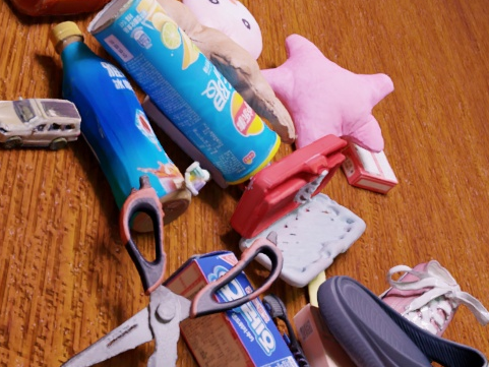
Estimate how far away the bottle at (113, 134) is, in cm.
86.8
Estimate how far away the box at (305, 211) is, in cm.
97.8
